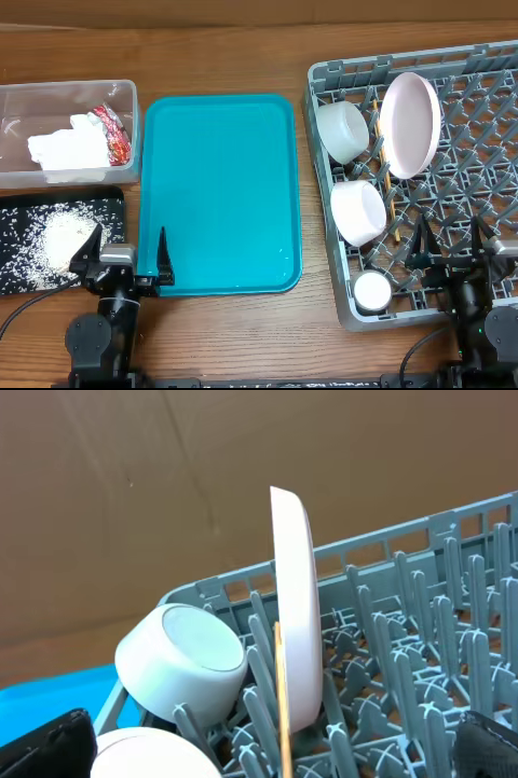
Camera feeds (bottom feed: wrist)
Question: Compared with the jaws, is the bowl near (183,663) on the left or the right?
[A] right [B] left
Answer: [B] left

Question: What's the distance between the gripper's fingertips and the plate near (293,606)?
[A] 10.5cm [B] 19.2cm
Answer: [A] 10.5cm

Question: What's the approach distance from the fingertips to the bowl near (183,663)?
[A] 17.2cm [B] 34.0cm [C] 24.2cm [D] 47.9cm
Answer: [A] 17.2cm

